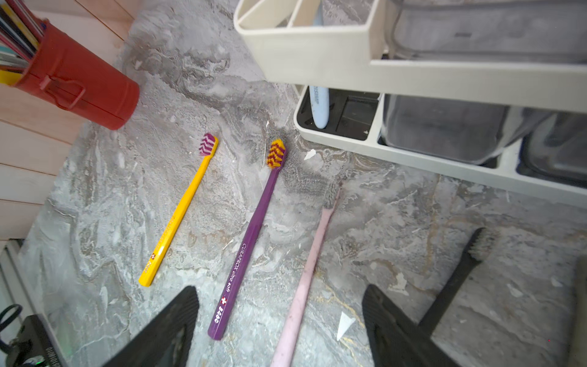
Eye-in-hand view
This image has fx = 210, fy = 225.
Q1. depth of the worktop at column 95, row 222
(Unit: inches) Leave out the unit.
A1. 12.4

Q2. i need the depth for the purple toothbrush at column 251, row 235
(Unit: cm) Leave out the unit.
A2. 19.4

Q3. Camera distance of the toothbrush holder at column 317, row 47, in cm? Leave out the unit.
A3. 9.2

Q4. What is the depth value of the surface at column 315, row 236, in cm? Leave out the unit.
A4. 17.3

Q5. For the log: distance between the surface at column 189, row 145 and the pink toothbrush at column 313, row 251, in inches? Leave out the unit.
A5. 8.1

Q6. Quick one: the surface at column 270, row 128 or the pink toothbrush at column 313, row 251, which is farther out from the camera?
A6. surface at column 270, row 128

